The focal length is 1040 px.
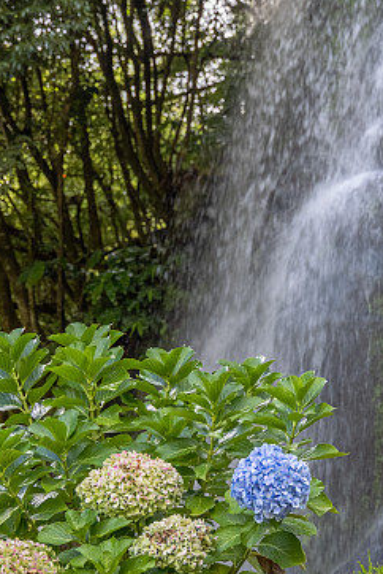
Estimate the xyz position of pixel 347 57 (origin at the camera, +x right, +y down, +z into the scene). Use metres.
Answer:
(1.19, -1.74, 7.73)

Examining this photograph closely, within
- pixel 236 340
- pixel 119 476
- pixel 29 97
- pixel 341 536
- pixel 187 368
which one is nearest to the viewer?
pixel 119 476

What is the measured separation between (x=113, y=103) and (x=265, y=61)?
200 cm

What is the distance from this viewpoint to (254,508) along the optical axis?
8.37 ft

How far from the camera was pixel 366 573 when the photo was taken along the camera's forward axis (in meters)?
3.41

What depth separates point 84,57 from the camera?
999 centimetres

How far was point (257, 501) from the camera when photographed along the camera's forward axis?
2.53m

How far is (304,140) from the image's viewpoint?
801cm

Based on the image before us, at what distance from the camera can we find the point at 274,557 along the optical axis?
2627 millimetres

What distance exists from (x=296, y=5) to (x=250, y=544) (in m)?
6.88

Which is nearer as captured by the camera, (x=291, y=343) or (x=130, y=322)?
(x=291, y=343)

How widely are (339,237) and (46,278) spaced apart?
4686mm

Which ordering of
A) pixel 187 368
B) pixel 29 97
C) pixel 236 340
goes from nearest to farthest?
pixel 187 368
pixel 236 340
pixel 29 97

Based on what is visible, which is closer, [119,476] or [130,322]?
[119,476]

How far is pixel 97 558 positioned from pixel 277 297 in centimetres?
506

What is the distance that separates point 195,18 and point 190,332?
3.24m

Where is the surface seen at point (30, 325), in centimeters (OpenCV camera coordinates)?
(-158, 37, 1036)

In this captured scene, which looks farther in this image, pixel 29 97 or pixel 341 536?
pixel 29 97

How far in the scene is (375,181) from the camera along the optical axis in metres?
6.76

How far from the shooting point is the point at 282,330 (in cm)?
723

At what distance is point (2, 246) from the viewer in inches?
411

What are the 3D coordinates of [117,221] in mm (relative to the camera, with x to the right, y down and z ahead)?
(-810, -728, 11453)

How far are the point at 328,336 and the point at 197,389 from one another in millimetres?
3916
